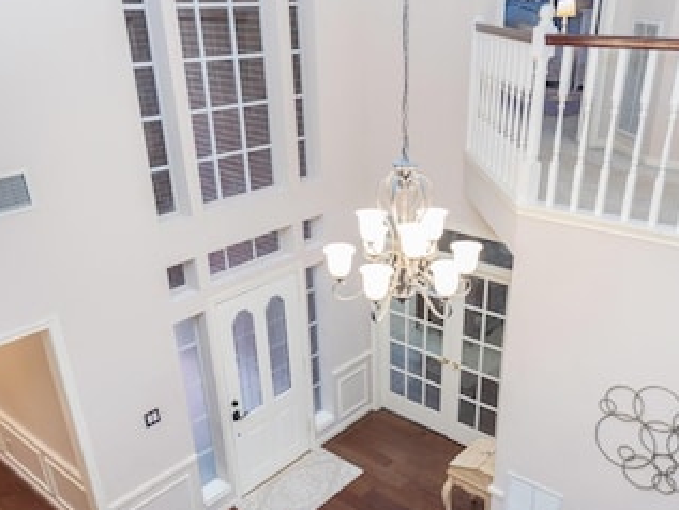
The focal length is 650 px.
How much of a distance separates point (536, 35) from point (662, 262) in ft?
4.41

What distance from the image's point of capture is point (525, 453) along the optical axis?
4280 mm

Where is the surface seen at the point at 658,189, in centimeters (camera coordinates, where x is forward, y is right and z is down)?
(316, 159, -32)

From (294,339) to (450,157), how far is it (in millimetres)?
2061

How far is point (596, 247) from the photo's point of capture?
11.6 feet

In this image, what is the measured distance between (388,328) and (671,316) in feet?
11.3

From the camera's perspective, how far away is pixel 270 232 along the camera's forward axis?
211 inches

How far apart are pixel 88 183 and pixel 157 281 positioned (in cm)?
83

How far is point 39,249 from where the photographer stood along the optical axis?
153 inches

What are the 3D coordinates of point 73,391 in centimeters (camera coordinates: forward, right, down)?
(424, -168, 88)

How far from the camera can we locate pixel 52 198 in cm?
388

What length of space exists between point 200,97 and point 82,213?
119cm

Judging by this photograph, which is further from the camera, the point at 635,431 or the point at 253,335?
the point at 253,335

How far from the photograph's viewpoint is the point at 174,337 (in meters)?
4.73

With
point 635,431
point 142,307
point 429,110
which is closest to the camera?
point 635,431

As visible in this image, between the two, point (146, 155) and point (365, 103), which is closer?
point (146, 155)

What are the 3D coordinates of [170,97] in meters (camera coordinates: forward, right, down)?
(4.38, -1.06, -0.99)

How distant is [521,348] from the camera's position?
407cm

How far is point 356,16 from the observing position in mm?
5374

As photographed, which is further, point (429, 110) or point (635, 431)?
point (429, 110)

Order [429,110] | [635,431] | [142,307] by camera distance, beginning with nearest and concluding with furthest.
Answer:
[635,431] → [142,307] → [429,110]

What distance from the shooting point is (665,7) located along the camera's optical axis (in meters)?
4.71

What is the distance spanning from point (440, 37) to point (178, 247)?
2.54 m
